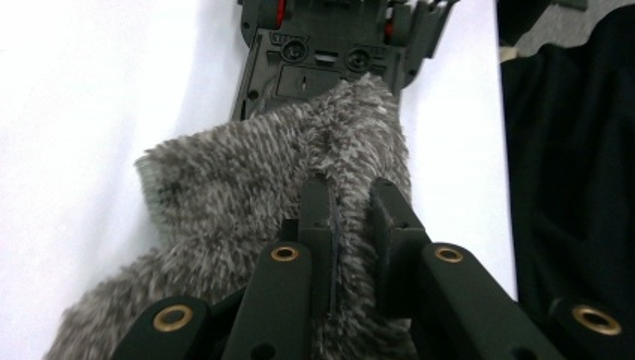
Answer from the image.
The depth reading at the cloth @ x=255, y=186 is four inches.
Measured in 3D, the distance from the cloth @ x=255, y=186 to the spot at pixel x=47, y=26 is six inches.
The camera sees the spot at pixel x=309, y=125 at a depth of four inches.
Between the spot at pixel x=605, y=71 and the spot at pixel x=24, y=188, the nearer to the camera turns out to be the spot at pixel x=24, y=188.
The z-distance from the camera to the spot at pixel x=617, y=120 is nine inches.
